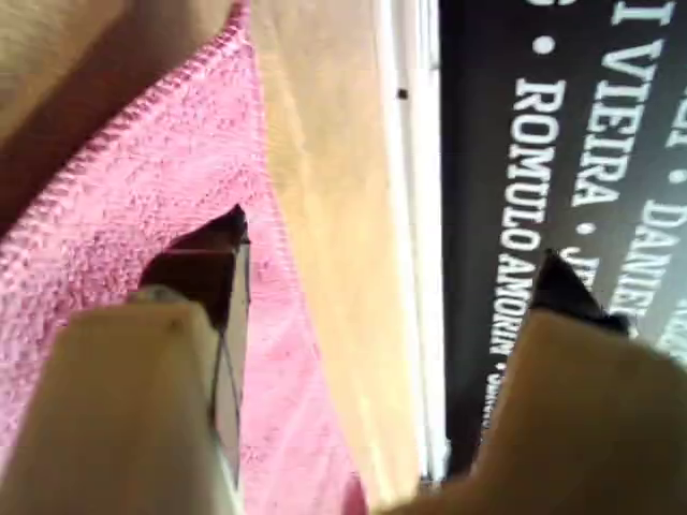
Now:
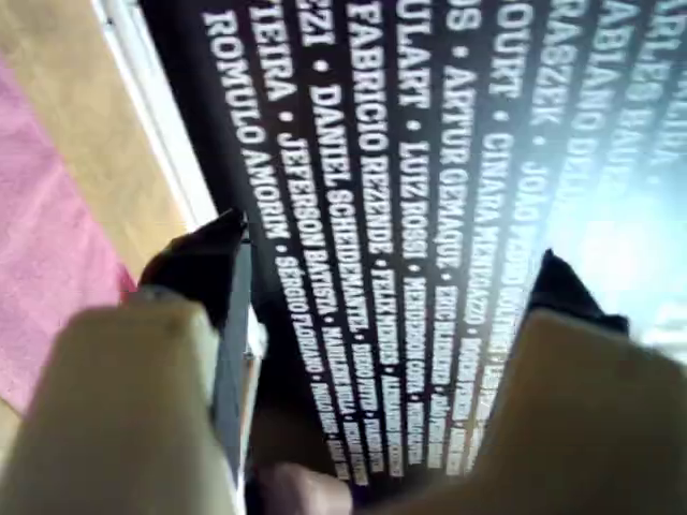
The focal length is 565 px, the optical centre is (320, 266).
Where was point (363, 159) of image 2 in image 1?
[679, 297]
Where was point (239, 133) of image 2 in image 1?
[504, 236]
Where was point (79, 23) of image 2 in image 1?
[366, 104]
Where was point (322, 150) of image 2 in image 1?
[619, 275]
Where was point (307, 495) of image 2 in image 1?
out of view
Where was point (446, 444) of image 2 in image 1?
out of view
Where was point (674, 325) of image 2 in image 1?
out of view
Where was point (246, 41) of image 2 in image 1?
[567, 123]
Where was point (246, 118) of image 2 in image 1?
[521, 219]
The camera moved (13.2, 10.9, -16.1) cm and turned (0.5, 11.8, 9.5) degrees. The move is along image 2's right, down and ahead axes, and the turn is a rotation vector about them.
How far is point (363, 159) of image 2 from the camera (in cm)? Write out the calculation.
Same point in image 1: (679, 297)
Lens distortion: small
Without the rotation = (679, 297) rotated by (-0.5, -11.8, -9.5) degrees = (534, 254)
Parallax in x = 534 − 363 = 171 px
Pixels from centre = 534 − 320 = 214 px
Depth = (focal length × move right − pixels from centre × move ahead) / parallax = (565 × 13.2 − 214 × (-16.1)) / 171 = (7458 − (-3445.4)) / 171 = 10903.4 / 171 = 63.8 cm
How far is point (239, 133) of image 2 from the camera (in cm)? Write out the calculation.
Same point in image 1: (504, 236)
Lens distortion: small
Without the rotation = (504, 236) rotated by (-0.5, -11.8, -9.5) degrees = (376, 223)
Parallax in x = 376 − 239 = 137 px
Pixels from centre = 376 − 320 = 56 px
Depth = (focal length × move right − pixels from centre × move ahead) / parallax = (565 × 13.2 − 56 × (-16.1)) / 137 = (7458 − (-901.6)) / 137 = 8359.6 / 137 = 61.0 cm
